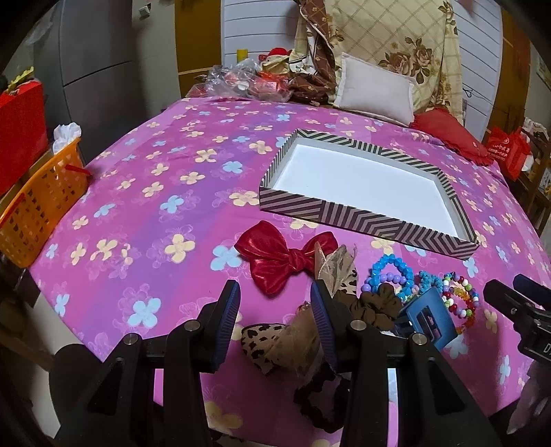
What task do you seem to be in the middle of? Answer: I seem to be picking up or sorting small fabric items and accessories, perhaps to put them in the empty box.
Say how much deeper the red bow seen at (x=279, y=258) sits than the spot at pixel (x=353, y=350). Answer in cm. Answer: Roughly 14.0 centimetres
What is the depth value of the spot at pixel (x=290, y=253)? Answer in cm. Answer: Roughly 21.0 centimetres
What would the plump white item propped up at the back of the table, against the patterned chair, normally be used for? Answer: It looks like a cushion, which is normally used for resting or leaning against comfortably.
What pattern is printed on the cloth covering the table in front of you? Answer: The cloth has a pattern of small flowers on a pink and purple background.
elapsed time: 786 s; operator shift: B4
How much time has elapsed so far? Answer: 786 s
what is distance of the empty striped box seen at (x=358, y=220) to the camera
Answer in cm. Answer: Roughly 24.1 centimetres
